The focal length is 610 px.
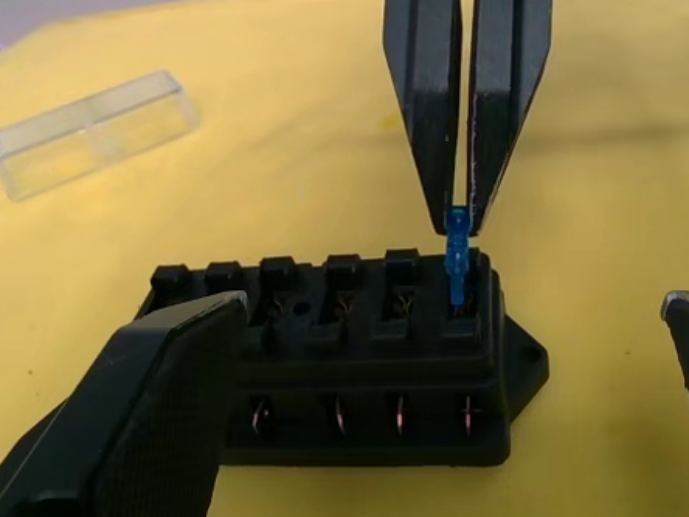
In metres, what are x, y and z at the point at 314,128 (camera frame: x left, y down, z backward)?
(0.013, -0.059, -0.279)

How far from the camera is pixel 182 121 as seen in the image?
0.305 meters

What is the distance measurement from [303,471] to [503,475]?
4.6 centimetres

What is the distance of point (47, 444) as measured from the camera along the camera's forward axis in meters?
0.063

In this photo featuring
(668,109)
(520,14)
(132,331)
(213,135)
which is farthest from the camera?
(213,135)

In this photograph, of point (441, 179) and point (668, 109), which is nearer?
point (441, 179)

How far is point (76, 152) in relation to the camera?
0.967 ft

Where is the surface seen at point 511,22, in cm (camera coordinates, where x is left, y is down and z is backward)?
(-3.4, -4.8, -12.2)

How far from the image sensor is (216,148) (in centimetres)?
28.5

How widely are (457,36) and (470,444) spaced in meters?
0.083

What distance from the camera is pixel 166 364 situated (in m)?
0.073

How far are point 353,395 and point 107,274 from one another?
0.430 ft

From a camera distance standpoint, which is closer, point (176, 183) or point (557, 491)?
point (557, 491)

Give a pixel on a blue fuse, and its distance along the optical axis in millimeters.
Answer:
(455, 267), 129 millimeters

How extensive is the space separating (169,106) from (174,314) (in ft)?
0.816

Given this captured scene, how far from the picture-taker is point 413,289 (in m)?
0.139

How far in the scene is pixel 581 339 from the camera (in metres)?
0.152

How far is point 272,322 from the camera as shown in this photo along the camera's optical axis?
141mm
